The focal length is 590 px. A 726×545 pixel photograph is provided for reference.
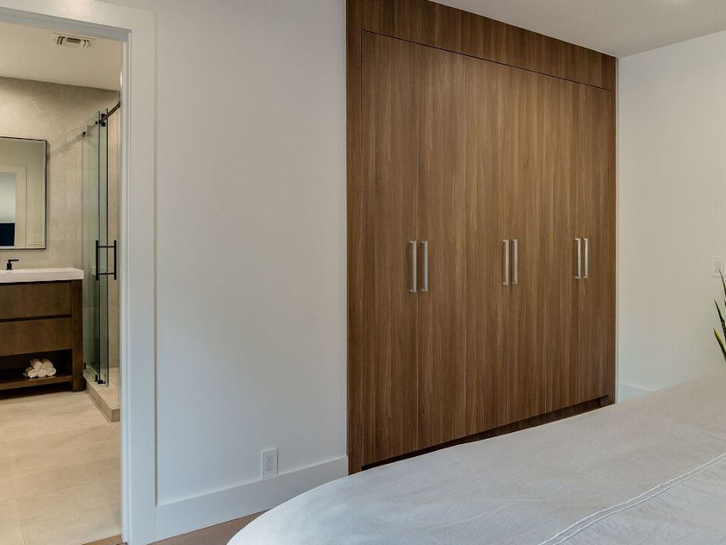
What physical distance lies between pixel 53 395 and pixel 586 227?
4.15 m

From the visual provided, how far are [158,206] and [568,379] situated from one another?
2868mm

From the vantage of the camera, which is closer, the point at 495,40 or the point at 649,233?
the point at 495,40

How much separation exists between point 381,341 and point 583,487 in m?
1.79

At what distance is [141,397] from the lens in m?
2.37

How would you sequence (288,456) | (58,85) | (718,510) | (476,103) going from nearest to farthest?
1. (718,510)
2. (288,456)
3. (476,103)
4. (58,85)

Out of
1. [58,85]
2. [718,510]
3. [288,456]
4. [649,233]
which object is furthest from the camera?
[58,85]

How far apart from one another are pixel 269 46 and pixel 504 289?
1924 mm

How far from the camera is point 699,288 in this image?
379 centimetres

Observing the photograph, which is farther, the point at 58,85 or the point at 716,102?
the point at 58,85

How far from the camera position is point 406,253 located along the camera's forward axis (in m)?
3.11

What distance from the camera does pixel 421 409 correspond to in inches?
126

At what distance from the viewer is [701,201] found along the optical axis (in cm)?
374

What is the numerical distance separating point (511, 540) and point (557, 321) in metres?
2.97

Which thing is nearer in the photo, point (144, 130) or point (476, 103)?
point (144, 130)

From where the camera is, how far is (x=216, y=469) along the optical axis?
2.57m

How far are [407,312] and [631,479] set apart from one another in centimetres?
184

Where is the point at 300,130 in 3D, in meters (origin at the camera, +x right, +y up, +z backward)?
(-0.29, 0.66, -2.74)

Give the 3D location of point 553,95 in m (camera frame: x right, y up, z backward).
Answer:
(1.22, 1.14, -3.76)

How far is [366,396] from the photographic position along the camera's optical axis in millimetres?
3001

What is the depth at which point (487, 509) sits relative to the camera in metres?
1.19

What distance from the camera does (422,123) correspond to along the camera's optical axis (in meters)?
3.12

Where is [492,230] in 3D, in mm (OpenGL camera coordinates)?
(760, 247, -3483)
